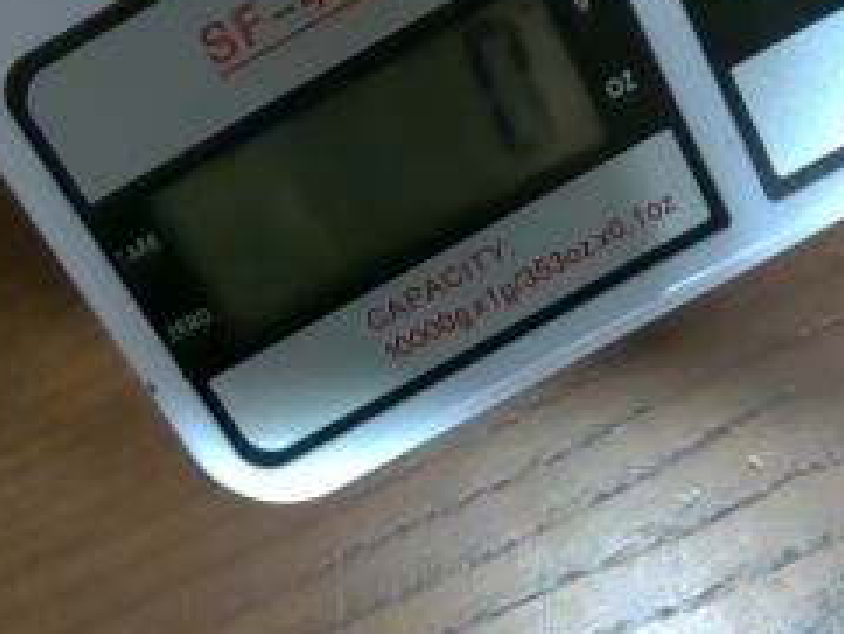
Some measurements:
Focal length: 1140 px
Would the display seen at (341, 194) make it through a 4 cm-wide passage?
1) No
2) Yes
2
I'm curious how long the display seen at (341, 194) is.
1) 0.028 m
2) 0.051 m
2
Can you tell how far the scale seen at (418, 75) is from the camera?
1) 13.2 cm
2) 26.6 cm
1
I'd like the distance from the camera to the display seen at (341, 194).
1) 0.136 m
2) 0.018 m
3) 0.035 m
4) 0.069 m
1
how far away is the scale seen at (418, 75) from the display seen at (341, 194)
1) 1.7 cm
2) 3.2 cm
1
